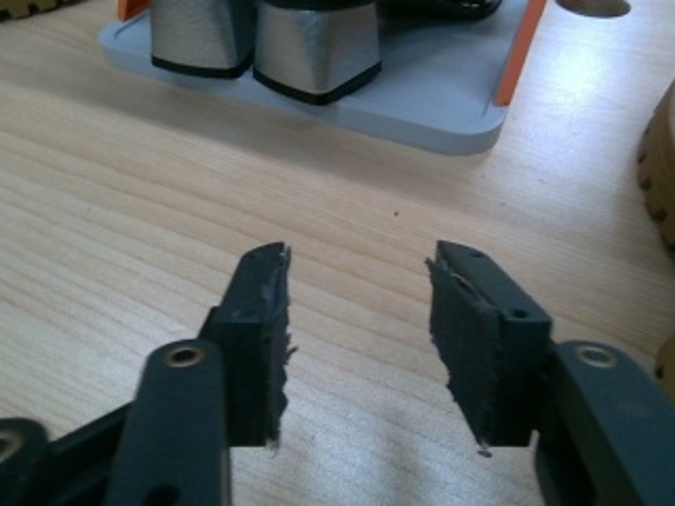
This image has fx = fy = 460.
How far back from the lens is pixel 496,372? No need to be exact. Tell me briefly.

Roughly 7 cm from the viewpoint.

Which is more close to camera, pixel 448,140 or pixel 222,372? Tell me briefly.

That's pixel 222,372.

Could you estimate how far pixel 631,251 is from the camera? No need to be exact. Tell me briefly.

Pixel 631,251 sits about 18 cm away.

